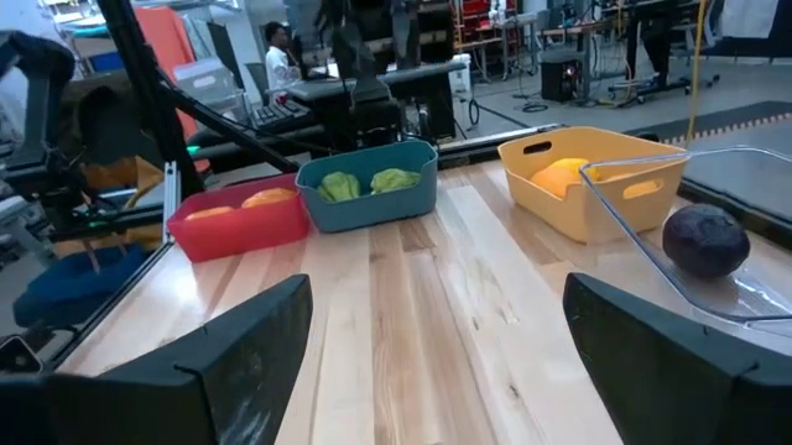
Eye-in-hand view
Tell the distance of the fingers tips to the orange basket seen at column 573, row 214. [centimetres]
approx. 36.8 centimetres
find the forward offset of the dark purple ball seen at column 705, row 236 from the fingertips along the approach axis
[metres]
approx. 0.214 metres
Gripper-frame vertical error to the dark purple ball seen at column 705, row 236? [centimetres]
6.9 centimetres down
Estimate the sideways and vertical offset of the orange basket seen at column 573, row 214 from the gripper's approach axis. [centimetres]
17.3 centimetres right, 8.3 centimetres down
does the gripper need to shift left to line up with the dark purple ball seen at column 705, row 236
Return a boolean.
false
